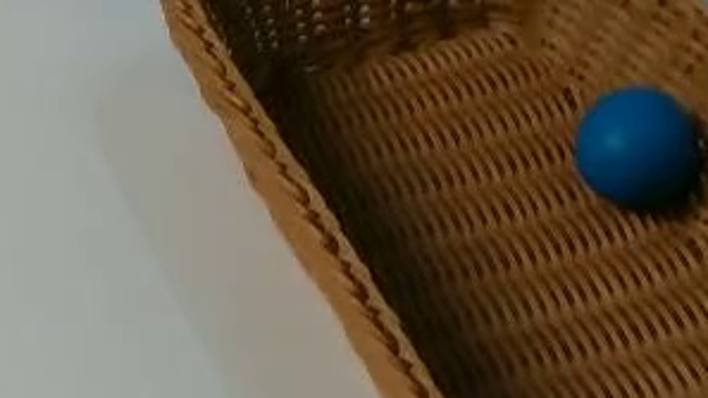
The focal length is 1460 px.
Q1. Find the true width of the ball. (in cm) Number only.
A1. 5.1

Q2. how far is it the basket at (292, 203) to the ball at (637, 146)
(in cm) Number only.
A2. 15.2

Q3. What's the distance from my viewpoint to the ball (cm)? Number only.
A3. 56.4

